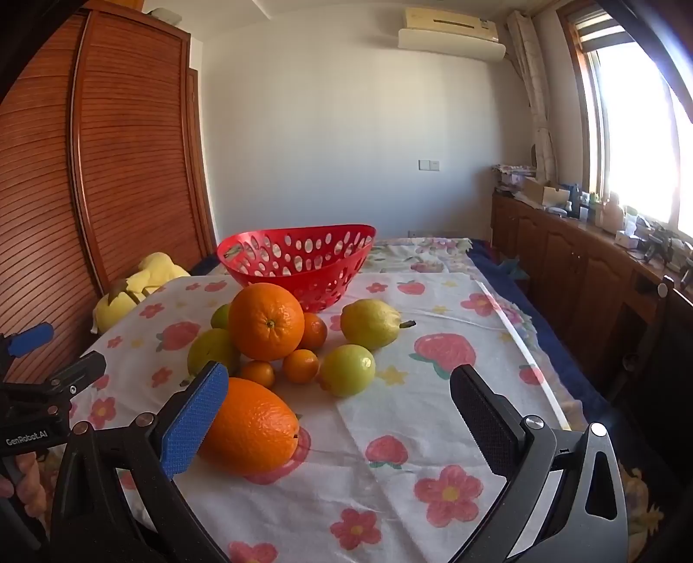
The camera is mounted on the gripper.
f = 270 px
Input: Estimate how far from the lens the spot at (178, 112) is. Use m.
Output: 0.954 m
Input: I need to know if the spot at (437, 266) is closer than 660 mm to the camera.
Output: no
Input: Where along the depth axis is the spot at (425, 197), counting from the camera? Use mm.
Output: 2048 mm
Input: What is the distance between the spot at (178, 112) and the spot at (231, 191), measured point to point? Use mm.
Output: 1231 mm
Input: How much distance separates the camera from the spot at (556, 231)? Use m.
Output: 1.140 m
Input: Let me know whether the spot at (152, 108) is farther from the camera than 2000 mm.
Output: no
